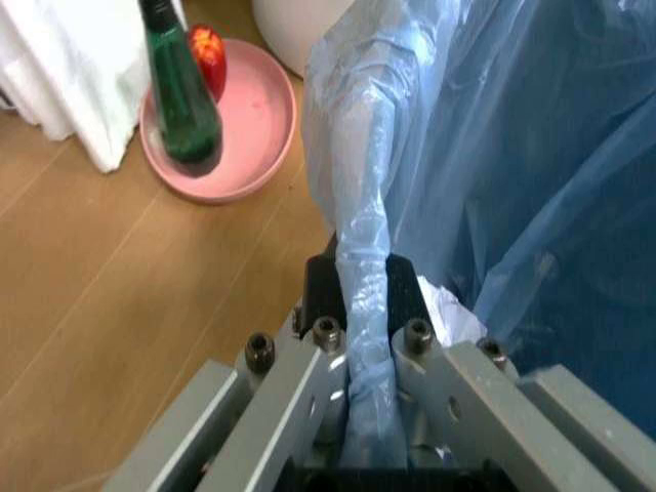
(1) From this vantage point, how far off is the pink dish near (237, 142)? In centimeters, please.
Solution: 47.0 cm
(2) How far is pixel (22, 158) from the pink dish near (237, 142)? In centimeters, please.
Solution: 27.8 cm
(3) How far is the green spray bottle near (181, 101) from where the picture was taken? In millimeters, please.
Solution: 374 mm
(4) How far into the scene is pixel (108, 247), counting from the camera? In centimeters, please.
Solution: 40.8 cm
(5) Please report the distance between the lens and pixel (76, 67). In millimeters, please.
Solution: 347 mm
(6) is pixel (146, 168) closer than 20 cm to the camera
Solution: No
